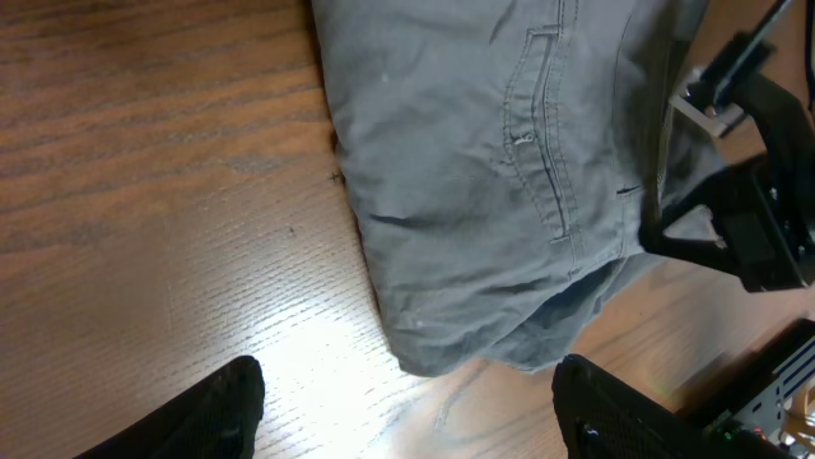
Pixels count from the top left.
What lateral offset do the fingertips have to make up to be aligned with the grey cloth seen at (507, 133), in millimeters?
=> Right: 63 mm
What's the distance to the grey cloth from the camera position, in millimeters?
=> 266 mm
